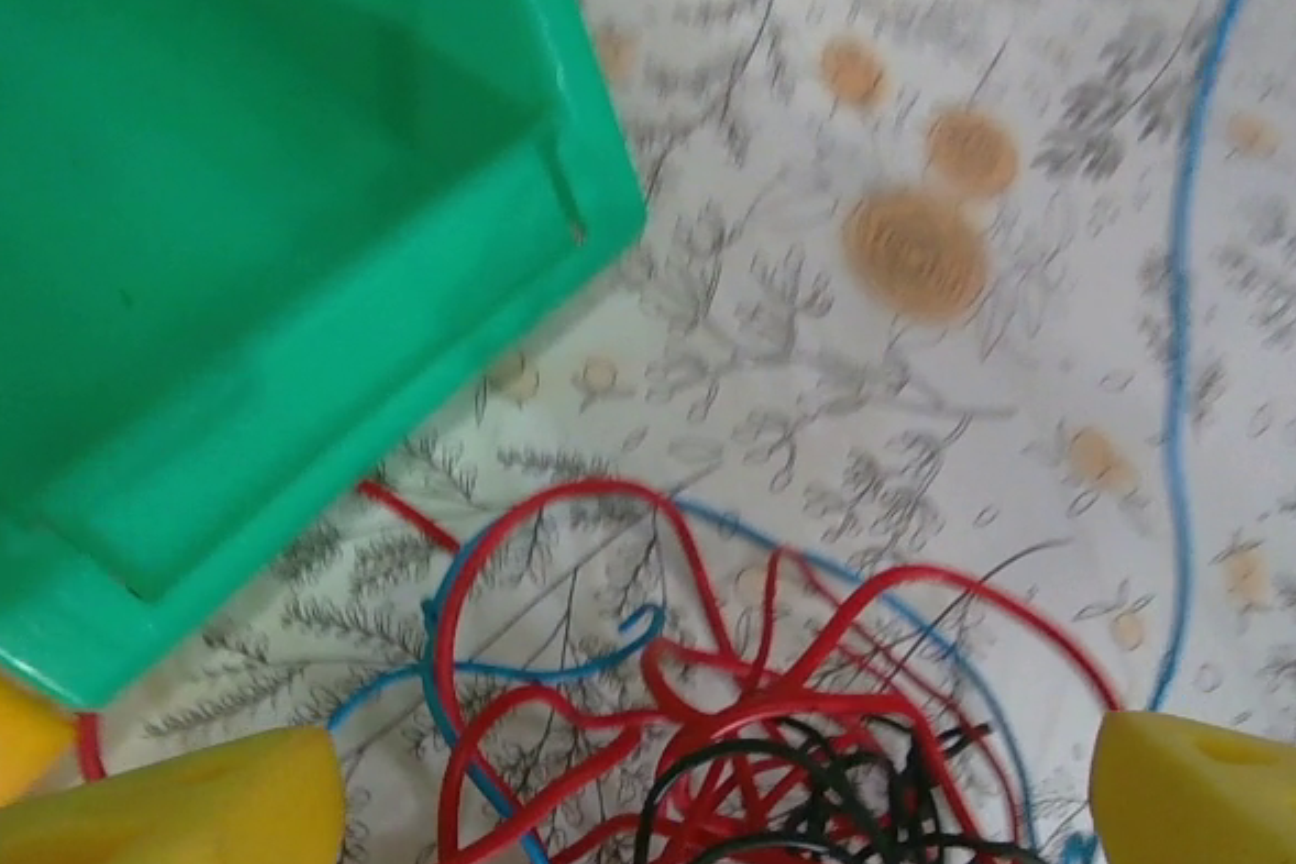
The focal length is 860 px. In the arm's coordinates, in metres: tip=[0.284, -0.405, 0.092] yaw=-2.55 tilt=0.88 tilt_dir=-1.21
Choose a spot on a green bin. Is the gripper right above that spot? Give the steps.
Green bin: at (304, 161)
Spot straight below the gripper: (610, 783)
Gap right in the image ≈ -0.070 m
Gap up in the image ≈ 0.120 m
Image right, in the arm's axes = (cos(yaw), sin(yaw)) = (cos(-2.55), sin(-2.55)) = (-0.830, -0.558)
Image up, in the arm's axes = (-sin(yaw), cos(yaw)) = (0.558, -0.830)
Move = gap right * image right + gap up * image up = -0.070 * (-0.830, -0.558) + 0.120 * (0.558, -0.830) = (0.125, -0.061) m
Target = tip + move = (0.284, -0.405) + (0.125, -0.061) = (0.409, -0.466) m
Distance to move = sqrt(0.125^2 + (-0.061)^2) = 0.139 m
Lined up (within 0.02 m)? 0.139 >= 0.02, so no
